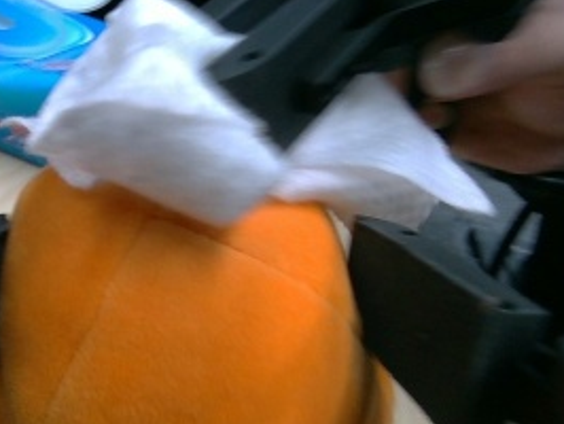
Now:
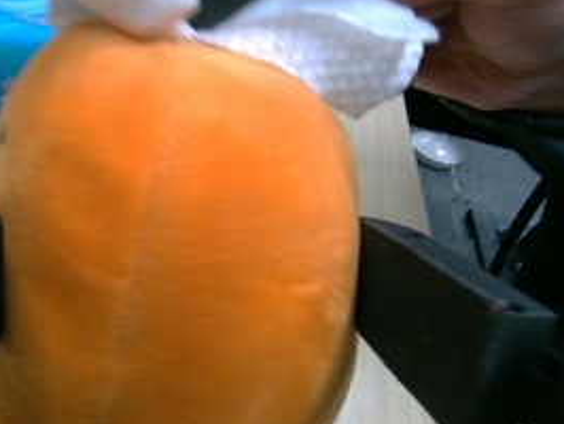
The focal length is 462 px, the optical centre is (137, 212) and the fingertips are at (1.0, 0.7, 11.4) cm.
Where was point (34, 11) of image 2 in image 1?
[39, 56]
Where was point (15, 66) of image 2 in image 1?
[21, 109]
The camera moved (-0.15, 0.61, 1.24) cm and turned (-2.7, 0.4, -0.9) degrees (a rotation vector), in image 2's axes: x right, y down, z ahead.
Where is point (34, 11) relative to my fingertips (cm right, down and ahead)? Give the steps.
Same point in image 1: (39, 56)
Lens distortion: small
Corrected for the turn = (39, 56) rotated by (2.7, -0.4, 0.9) degrees = (37, 29)
Disparity in y = 29 - 11 = 18 px
Pixels from centre = 29 - 212 = -183 px
Depth = (focal length × move down - pixels from centre × move ahead) / disparity = (462 × 0.61 - (-183) × 1.24) / 18 = (281.82 - (-226.92)) / 18 = 508.74 / 18 = 28.3 cm
Right of the camera = (x - centre x) × depth / focal length = (34 - 137) × 28.3 / 462 = -6.3 cm
Down from the camera = (y - centre y) × depth / focal length = (11 - 212) × 28.3 / 462 = -12.3 cm
Offset = (right, down, depth) - fingertips = (-6.3, -12.3, 28.3) - (1.0, 0.7, 11.4) = (-7.3, -13.0, 16.9) cm
Is that point where the fingertips would close? no
